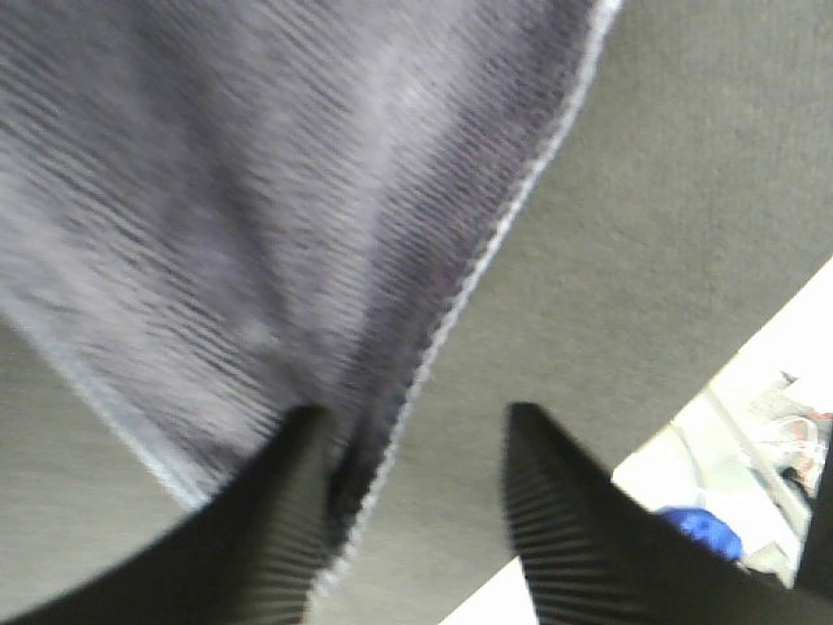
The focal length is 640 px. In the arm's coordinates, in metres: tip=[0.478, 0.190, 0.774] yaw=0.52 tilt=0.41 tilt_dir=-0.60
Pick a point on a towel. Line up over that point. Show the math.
Towel: at (262, 195)
Going straight down, the gripper lands at: (380, 305)
Offset right in the picture ≈ -0.023 m
Offset up in the picture ≈ 0.035 m
Picture right, in the arm's axes = (cos(yaw), sin(yaw)) = (cos(0.52), sin(0.52)) = (0.868, 0.497)
Picture up, in the arm's axes = (-sin(yaw), cos(yaw)) = (-0.497, 0.868)
Move = offset right × picture right + offset up × picture up = -0.023 × (0.868, 0.497) + 0.035 × (-0.497, 0.868) = (-0.037, 0.019) m
Goal = tip + move = (0.478, 0.190) + (-0.037, 0.019) = (0.441, 0.209) m
Distance to move = √((-0.037)² + 0.019²) = 0.042 m
Lined up before moving (within 0.02 m)? 0.042 ≥ 0.02, so no
